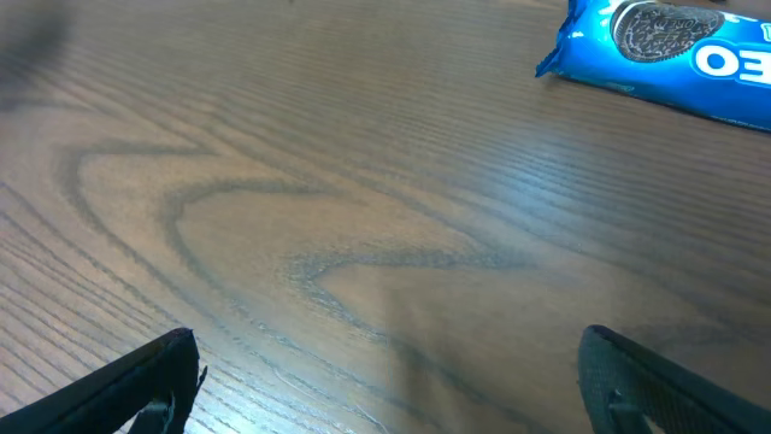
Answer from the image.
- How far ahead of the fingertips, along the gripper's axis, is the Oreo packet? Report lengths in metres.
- about 0.128 m
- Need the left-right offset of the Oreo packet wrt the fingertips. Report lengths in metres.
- right by 0.141 m
